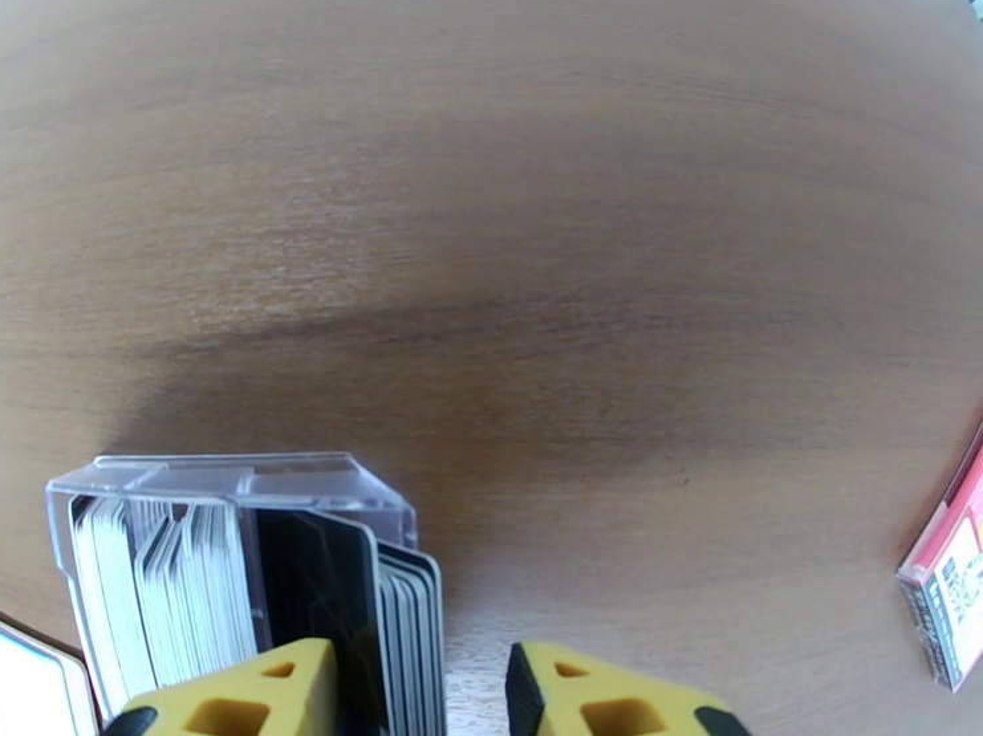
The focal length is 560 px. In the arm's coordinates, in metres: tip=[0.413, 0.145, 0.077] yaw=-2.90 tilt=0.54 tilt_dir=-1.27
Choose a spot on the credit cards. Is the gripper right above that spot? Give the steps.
Credit cards: pixel (386, 619)
Going straight down, the gripper lands at: (460, 552)
Gap right in the image ≈ -0.012 m
Gap up in the image ≈ 0.006 m, ignoring height (the point only appears below the landing spot because of the viewpoint)
Image right, in the arm's axes = (cos(yaw), sin(yaw)) = (cos(-2.90), sin(-2.90)) = (-0.971, -0.239)
Image up, in the arm's axes = (-sin(yaw), cos(yaw)) = (0.239, -0.971)
Move = gap right × image right + gap up × image up = -0.012 × (-0.971, -0.239) + 0.006 × (0.239, -0.971) = (0.013, -0.003) m
Target = tip + move = (0.413, 0.145) + (0.013, -0.003) = (0.426, 0.142) m
Length of the move = √(0.013² + (-0.003)²) = 0.013 m
Lined up (within 0.02 m)? 0.013 < 0.02, so yes
